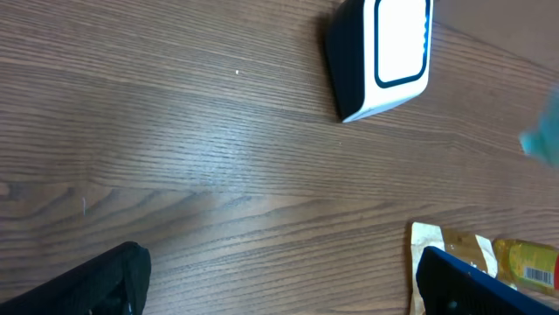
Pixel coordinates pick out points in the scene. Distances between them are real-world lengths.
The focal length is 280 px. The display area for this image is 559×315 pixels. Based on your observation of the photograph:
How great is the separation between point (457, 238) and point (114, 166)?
40.4 cm

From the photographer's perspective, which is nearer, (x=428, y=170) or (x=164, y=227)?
(x=164, y=227)

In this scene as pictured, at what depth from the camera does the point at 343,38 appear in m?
0.277

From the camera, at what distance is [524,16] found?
1.626ft

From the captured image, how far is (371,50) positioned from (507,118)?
361 millimetres

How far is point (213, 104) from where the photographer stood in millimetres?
270

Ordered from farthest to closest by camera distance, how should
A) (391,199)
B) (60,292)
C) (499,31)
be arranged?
(499,31) → (391,199) → (60,292)

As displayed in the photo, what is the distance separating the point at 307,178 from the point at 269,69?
0.398ft

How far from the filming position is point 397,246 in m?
0.357

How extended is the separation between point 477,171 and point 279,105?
1.098ft

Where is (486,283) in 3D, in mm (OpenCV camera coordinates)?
(50, 30, 68)

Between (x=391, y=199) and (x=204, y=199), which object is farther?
(x=391, y=199)

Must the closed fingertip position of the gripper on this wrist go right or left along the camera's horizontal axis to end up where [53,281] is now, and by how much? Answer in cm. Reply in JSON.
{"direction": "left", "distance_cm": 5.2}

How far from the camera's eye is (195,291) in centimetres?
25.7

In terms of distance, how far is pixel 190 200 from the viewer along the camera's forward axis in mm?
258

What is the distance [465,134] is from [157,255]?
1.431ft

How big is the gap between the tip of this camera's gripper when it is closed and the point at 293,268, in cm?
21.8

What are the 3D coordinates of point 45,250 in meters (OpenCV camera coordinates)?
(-0.179, 0.070, 0.214)

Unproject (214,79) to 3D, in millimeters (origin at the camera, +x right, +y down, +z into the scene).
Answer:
(-63, -76, 271)

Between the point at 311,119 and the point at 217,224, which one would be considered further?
the point at 311,119

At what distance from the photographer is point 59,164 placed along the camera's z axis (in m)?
0.219

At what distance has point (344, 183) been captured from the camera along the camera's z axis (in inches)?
12.89

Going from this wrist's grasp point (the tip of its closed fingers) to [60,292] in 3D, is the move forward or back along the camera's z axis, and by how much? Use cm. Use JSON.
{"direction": "back", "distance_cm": 3.4}

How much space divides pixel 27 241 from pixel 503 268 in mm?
563

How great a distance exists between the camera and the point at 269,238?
0.288 metres

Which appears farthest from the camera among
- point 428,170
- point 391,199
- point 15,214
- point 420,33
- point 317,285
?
point 428,170

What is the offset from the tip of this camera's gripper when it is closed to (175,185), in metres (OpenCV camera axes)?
(-0.093, -0.009, 0.158)
